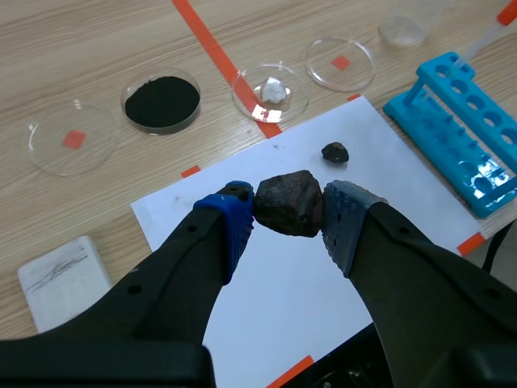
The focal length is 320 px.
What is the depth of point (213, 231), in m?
0.11
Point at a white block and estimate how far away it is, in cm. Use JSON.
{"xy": [63, 274], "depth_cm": 26.4}
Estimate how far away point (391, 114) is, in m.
0.37
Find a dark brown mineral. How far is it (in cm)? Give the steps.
Location: (287, 201)
Endpoints: (253, 203), (323, 203)
Size in pixels = 323 - 253 = 70 px
Physical size ≈ 3.1 cm
Depth = focal length × physical size / size in pixels = 320 × 3.1 / 70 = 14.2 cm
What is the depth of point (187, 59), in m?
0.39
